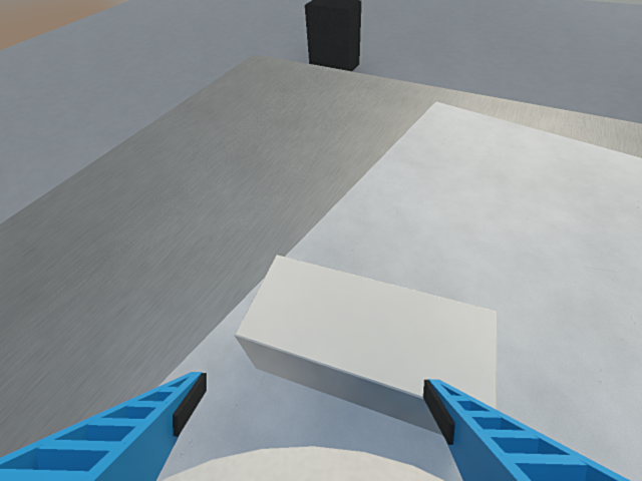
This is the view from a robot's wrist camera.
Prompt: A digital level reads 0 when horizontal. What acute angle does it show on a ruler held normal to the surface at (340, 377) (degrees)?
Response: 0

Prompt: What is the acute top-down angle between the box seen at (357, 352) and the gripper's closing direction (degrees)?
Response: 18

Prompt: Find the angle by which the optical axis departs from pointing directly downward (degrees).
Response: 39

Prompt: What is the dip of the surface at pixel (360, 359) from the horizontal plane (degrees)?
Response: 0

